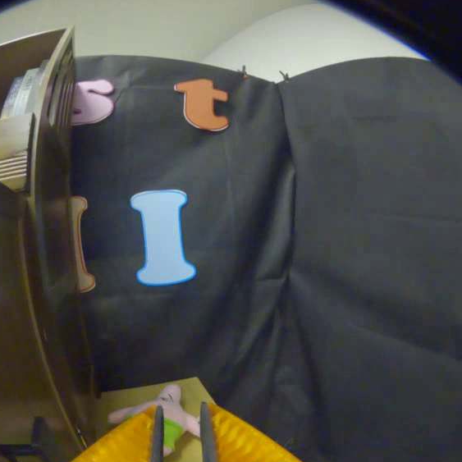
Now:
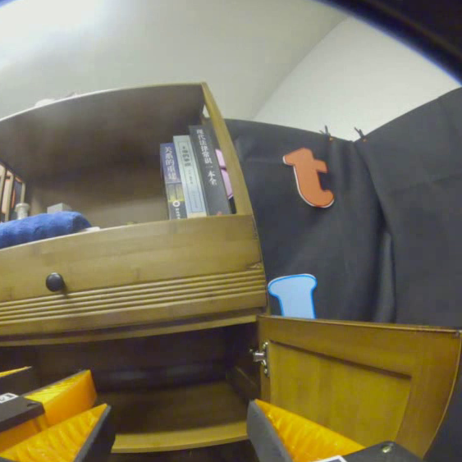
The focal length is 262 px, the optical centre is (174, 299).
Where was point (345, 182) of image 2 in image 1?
[249, 113]
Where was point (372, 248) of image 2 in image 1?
[267, 176]
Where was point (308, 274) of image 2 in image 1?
[178, 190]
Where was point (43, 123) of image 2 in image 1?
out of view
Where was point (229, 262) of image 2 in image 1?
out of view
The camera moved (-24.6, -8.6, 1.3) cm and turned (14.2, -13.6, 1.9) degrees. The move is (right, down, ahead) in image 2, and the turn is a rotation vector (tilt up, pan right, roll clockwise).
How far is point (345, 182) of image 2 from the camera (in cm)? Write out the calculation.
Same point in image 1: (249, 113)
Lens distortion: too large to triangulate
Estimated depth ≈ 78.1 cm
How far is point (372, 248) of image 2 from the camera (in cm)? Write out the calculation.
Same point in image 1: (267, 176)
Lens distortion: too large to triangulate
Estimated depth ≈ 76.1 cm
